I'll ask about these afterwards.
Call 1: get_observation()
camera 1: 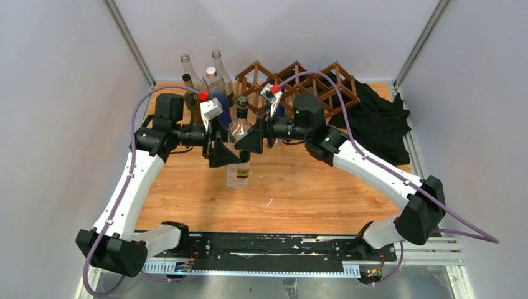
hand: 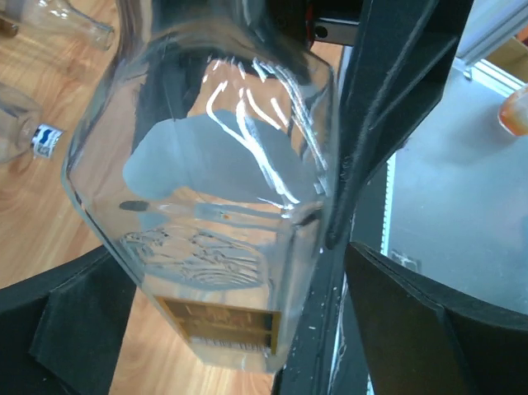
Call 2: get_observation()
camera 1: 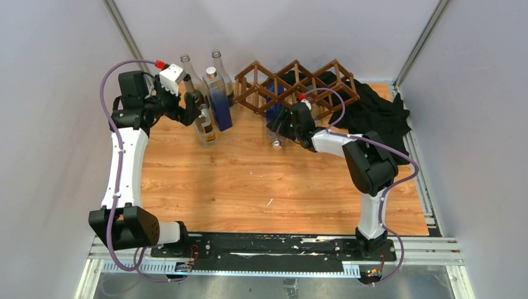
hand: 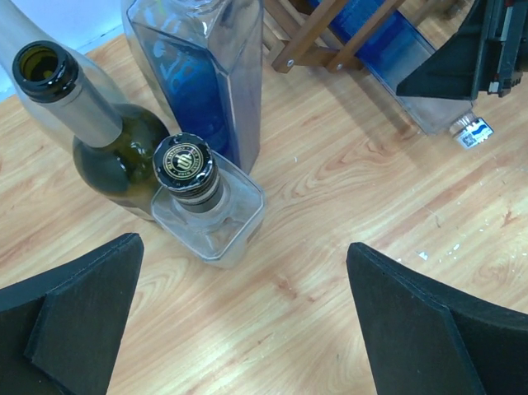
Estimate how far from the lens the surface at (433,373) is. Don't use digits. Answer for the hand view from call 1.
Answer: eight centimetres
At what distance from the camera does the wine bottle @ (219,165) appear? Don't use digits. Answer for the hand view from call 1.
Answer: seven centimetres
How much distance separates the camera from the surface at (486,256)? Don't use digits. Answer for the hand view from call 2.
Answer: forty-three centimetres
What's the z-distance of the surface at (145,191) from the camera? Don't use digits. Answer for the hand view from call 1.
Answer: seven centimetres
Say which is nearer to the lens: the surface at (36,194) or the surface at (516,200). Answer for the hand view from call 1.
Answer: the surface at (36,194)
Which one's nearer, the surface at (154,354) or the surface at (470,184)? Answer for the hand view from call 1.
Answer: the surface at (154,354)
